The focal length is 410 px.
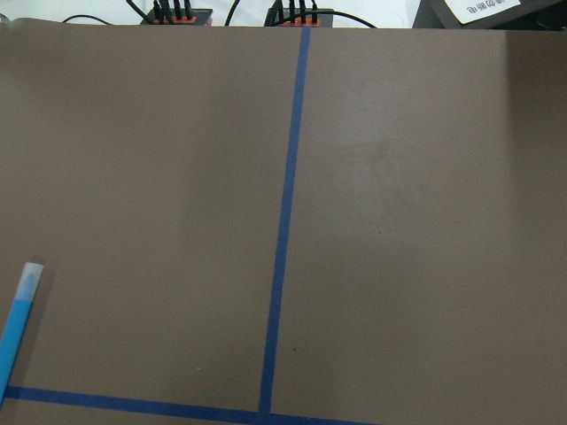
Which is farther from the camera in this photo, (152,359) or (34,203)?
(34,203)

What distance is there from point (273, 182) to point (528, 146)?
254 millimetres

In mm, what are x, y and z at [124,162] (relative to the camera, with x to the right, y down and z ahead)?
(-166, -51, 425)

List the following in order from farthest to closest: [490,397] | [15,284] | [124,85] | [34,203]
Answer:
[124,85], [34,203], [15,284], [490,397]

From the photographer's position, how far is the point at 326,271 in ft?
1.233

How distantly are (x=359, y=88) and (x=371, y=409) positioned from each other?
1.021 feet

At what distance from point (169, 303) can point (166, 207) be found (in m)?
0.094

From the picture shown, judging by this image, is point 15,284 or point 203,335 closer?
point 203,335

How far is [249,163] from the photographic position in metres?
0.416

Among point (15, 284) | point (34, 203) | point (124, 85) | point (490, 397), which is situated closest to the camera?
point (490, 397)

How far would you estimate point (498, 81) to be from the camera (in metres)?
0.426

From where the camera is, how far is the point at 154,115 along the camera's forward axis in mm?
441

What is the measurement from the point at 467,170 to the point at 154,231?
311mm

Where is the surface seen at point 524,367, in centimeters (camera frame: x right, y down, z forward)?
(20.1, 13.1, 34.0)

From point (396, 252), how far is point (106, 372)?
0.281 metres

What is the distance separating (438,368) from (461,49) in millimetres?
330

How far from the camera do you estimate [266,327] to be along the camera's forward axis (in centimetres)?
36.4

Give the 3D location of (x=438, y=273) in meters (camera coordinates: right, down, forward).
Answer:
(0.140, 0.056, 0.369)

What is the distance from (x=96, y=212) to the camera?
0.409 m

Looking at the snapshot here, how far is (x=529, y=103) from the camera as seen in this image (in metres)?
0.416

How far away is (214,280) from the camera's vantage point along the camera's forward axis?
0.380 meters

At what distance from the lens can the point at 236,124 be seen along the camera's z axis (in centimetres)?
43.1

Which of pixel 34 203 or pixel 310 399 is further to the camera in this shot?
pixel 34 203
